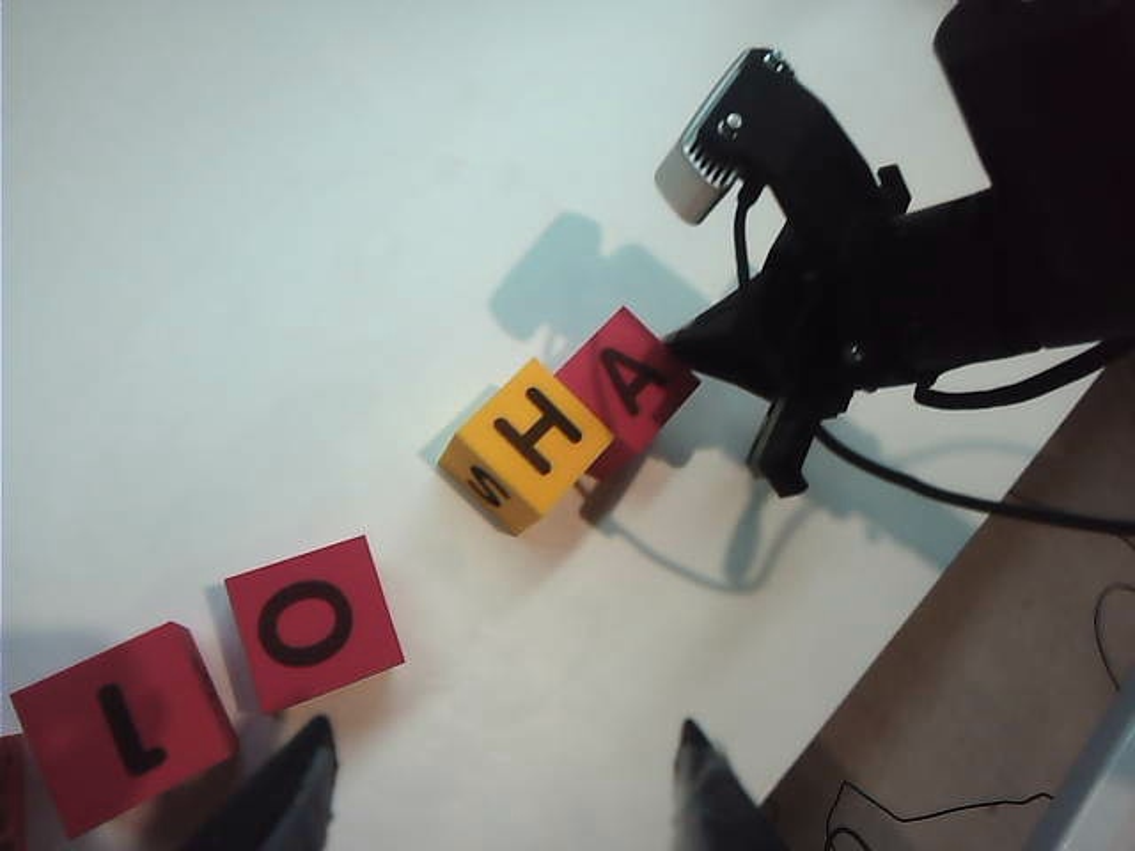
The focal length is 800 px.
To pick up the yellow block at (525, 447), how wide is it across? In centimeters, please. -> 4.8cm
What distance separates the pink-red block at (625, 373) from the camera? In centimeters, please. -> 35.8cm
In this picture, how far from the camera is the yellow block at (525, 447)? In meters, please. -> 0.327m
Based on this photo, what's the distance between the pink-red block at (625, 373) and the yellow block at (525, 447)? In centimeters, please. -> 6.2cm
